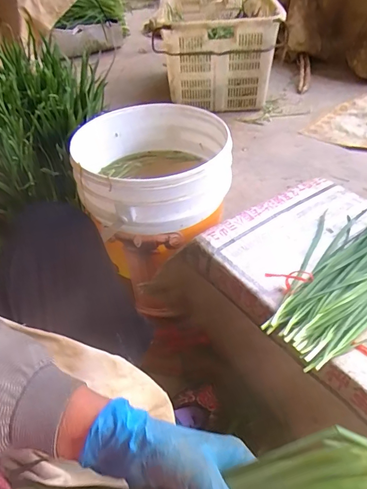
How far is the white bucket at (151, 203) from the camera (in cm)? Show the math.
Edge pixels: (155, 103), (155, 318)
Actual span ≈ 41.8 cm
Span in the image = 318 − 103 = 215 px
Focal length ≈ 380 px
Depth = focal length × actual span ÷ span in the image = 380 × 41.8 ÷ 215 = 73.9 cm
